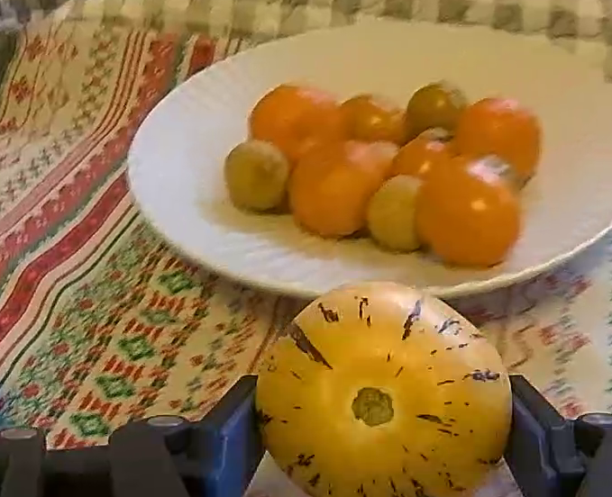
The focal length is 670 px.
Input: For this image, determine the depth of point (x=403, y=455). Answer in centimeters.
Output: That's 11.4 centimeters.
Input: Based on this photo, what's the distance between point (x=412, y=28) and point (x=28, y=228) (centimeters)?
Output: approx 22.3 centimeters
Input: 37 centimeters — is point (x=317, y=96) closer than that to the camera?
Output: Yep
